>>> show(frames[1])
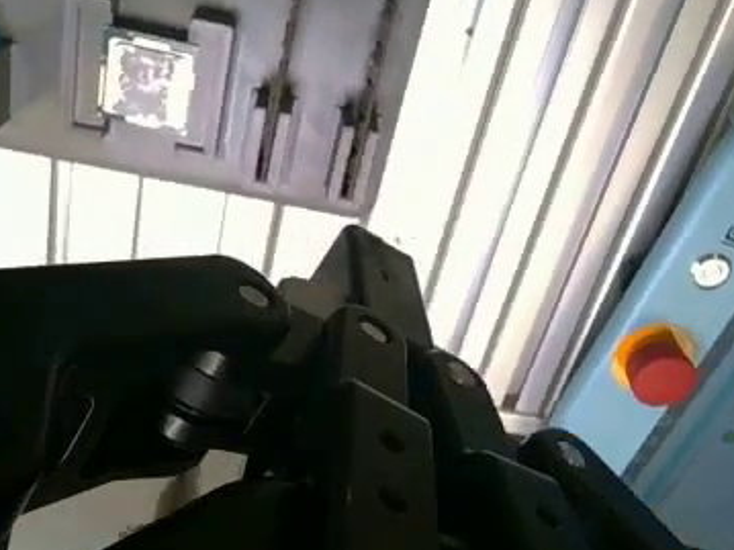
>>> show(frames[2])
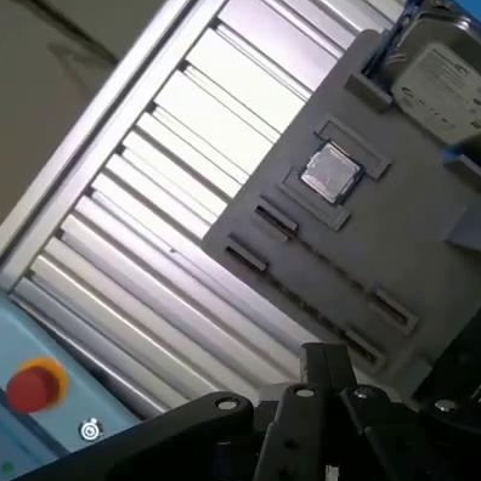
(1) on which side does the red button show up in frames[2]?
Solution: left
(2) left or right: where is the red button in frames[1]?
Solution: right
